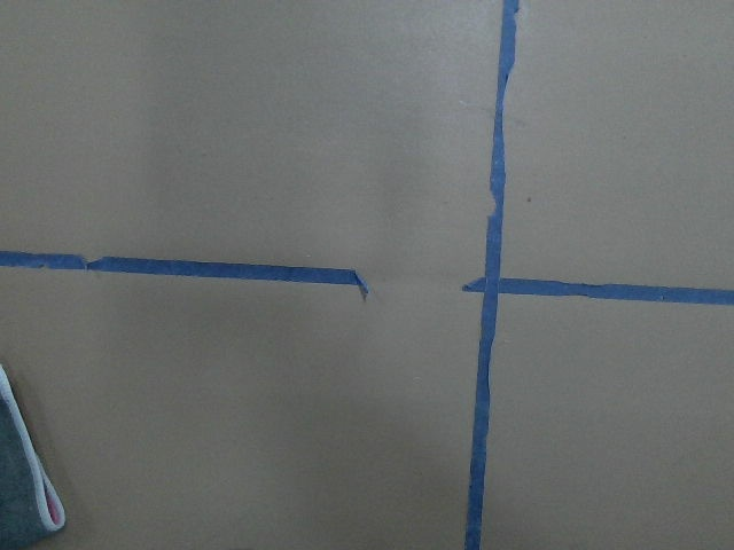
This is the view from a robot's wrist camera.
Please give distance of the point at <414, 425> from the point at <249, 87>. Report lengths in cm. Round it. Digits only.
25

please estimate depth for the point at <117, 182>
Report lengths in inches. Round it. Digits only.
14

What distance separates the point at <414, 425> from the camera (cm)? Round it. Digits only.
35

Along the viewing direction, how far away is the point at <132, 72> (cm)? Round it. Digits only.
35

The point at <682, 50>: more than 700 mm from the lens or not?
no

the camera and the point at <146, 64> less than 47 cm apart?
yes

